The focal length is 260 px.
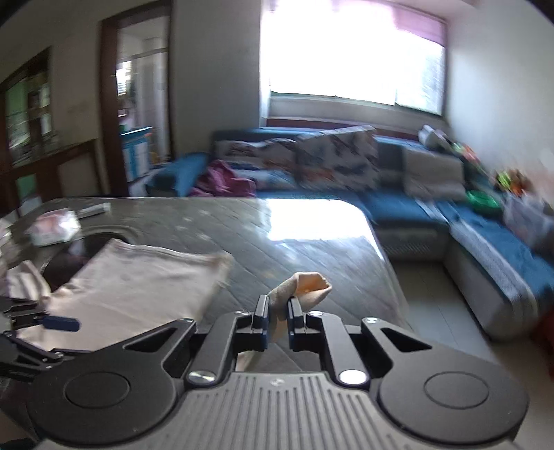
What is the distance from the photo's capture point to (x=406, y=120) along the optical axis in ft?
6.86

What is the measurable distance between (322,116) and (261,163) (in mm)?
901

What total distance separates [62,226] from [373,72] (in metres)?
2.94

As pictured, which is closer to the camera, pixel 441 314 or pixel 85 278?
pixel 85 278

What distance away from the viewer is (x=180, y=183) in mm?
1319

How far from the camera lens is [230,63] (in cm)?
169.2

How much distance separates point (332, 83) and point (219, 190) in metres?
1.89

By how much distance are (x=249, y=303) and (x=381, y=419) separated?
28.6 centimetres

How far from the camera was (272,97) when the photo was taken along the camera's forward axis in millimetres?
2301

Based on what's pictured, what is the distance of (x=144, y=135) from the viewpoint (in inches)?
98.02

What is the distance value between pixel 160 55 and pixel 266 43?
183.2 centimetres

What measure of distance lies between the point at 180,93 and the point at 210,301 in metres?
2.12

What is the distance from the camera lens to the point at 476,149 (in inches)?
73.23

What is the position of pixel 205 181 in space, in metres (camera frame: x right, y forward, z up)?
(-0.435, 1.529, 0.362)

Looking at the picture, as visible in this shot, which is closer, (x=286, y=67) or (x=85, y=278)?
(x=85, y=278)

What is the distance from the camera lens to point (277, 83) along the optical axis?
7.771 ft

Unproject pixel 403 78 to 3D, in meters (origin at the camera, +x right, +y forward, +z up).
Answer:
(1.416, 2.192, 1.788)

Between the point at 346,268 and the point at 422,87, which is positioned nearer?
the point at 346,268

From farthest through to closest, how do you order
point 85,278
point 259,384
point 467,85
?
point 467,85
point 85,278
point 259,384

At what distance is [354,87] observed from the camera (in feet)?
7.63

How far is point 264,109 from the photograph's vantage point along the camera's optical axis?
1956 millimetres

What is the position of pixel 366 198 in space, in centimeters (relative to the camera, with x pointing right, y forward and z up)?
(56.9, 154.0, 26.1)

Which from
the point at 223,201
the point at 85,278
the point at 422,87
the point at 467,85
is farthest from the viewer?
the point at 422,87
